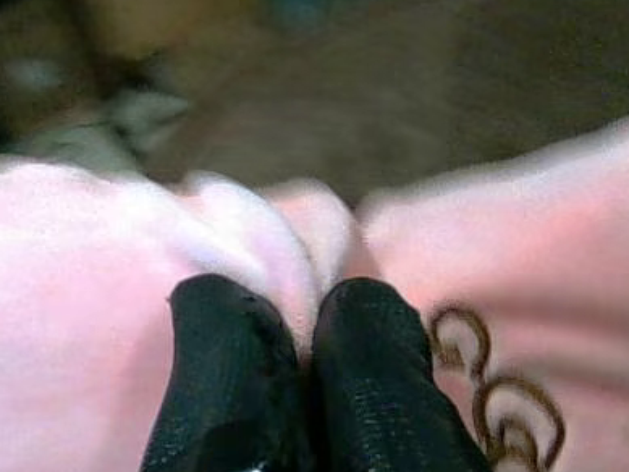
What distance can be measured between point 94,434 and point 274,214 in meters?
0.04

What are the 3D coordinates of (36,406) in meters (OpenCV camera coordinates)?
(-0.044, 0.027, 0.100)

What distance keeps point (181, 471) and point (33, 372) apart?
54 mm

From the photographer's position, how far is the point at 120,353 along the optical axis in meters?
0.10

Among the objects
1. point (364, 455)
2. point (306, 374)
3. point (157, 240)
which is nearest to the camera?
point (364, 455)

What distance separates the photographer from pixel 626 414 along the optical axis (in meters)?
0.13

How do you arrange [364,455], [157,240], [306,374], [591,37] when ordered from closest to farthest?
[364,455], [306,374], [157,240], [591,37]

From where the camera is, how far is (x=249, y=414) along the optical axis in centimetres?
6.3

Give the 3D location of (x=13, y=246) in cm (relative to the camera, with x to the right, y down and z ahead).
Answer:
(-5.4, 0.2, 11.4)

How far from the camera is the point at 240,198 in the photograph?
12.0cm

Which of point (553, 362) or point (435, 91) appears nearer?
point (553, 362)

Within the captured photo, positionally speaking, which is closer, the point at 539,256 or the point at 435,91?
the point at 539,256

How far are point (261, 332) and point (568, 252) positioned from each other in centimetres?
7.5

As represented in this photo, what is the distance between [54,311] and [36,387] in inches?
0.49

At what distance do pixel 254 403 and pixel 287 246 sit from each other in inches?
1.53

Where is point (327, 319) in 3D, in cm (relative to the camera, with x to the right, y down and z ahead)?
(0.1, 1.1, 8.5)

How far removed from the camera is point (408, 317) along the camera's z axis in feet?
0.28

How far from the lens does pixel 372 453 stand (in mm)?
61

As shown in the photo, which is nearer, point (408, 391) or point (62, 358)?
point (408, 391)

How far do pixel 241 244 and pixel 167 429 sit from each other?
0.04 m

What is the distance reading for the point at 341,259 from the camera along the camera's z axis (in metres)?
0.11

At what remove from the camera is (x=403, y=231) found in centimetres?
13.2

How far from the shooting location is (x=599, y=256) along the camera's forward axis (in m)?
0.13
